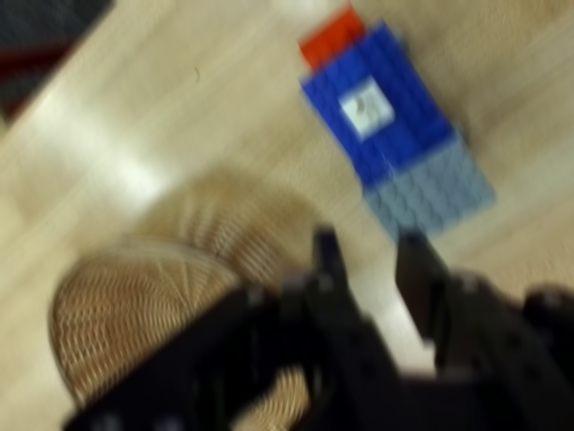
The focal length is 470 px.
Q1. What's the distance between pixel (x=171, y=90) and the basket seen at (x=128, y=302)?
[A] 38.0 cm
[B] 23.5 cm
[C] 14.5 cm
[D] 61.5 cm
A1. C

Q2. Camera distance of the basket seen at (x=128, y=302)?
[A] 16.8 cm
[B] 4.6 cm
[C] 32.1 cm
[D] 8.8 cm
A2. C

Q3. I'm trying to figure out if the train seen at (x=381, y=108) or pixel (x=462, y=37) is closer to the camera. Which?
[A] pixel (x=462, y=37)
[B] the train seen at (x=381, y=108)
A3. B

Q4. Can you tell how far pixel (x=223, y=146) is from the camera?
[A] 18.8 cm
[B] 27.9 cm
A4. B

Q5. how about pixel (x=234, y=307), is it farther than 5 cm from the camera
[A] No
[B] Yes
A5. B

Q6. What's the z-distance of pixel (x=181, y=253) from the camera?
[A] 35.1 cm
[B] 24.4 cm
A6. B

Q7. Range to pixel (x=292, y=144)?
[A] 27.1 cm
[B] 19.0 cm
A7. A

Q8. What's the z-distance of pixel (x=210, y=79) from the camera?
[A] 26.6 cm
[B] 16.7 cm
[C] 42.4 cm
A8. A

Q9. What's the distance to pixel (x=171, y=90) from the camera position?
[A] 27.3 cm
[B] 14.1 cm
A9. A

